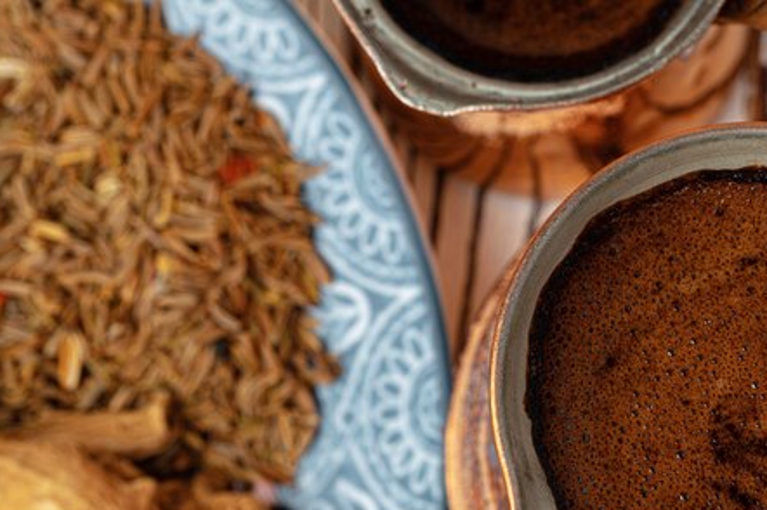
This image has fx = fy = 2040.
Query: What's the depth of the brown coffee crema at (752, 398) in this frame? Use cm.
Result: 26.4 centimeters
Query: Checking: how far is the dried wood piece at (104, 431) from my camera right now? Use cm.
Result: 32.8 centimeters
